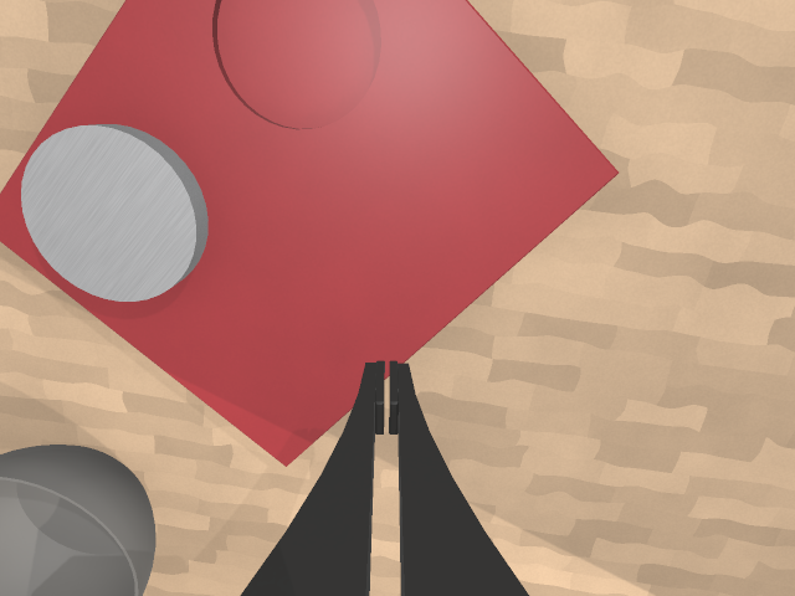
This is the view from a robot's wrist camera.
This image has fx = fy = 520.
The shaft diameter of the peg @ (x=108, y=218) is 5.0 centimetres.
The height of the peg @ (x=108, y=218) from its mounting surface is 0.8 centimetres.
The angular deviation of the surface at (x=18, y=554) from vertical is 29 degrees.
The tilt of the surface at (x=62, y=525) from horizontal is 0 degrees.
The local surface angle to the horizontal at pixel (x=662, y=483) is 0 degrees.
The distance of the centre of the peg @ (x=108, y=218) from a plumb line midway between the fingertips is 8.6 centimetres.
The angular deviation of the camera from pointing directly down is 21 degrees.
